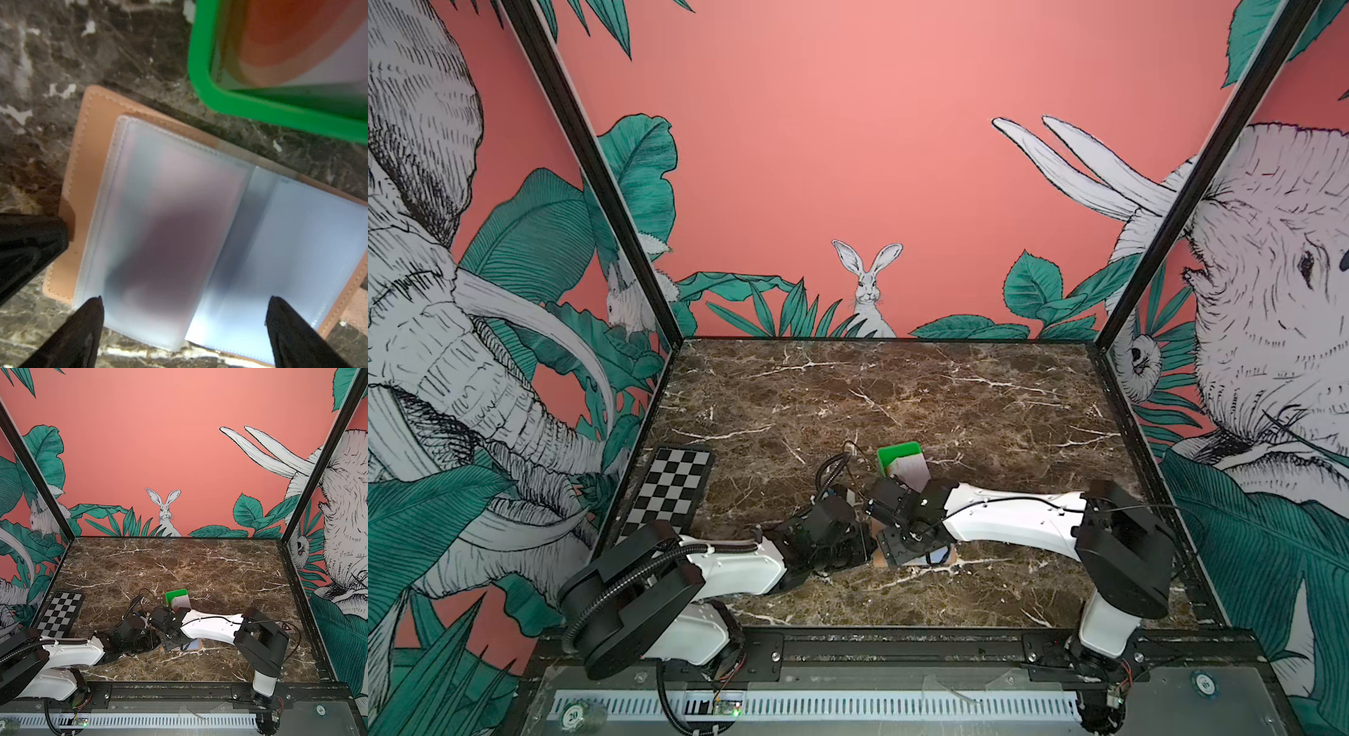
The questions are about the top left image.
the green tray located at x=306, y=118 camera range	2 in.
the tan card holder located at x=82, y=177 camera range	4 in.
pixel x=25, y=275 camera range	3 in.
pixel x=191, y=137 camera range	4 in.
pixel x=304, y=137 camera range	4 in.
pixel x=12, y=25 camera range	3 in.
